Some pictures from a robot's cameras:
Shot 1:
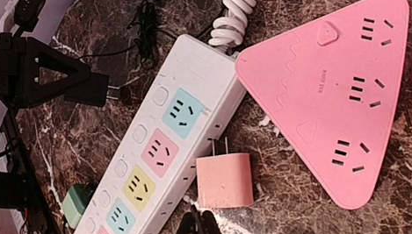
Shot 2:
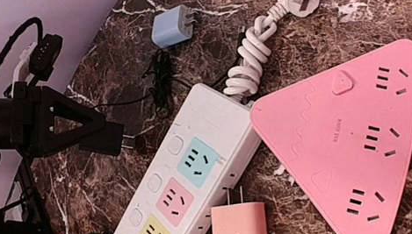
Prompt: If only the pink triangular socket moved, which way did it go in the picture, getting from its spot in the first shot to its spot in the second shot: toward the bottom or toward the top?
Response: toward the bottom

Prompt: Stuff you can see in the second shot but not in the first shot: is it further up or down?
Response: up

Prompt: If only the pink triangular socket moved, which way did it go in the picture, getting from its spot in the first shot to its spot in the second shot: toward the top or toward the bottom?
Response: toward the bottom

